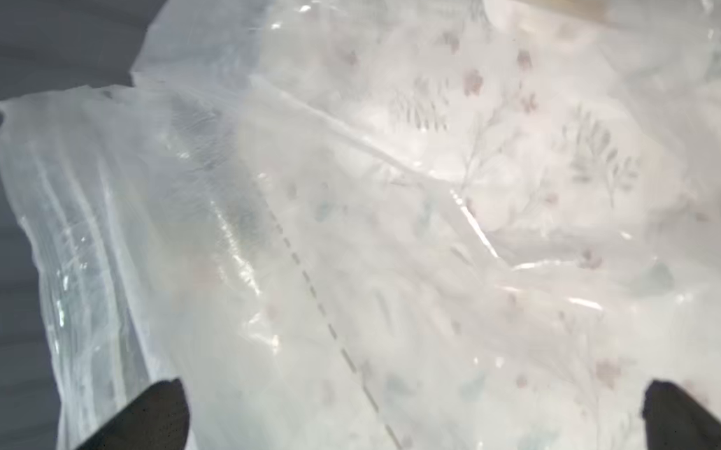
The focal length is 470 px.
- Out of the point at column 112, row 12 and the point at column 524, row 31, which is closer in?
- the point at column 524, row 31
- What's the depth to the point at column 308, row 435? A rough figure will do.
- about 41 centimeters
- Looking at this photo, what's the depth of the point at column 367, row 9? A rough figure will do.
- about 38 centimeters
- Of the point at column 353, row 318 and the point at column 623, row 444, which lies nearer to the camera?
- the point at column 623, row 444
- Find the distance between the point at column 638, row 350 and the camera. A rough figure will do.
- about 23 centimeters
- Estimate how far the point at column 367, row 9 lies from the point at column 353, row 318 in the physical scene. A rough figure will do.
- about 23 centimeters
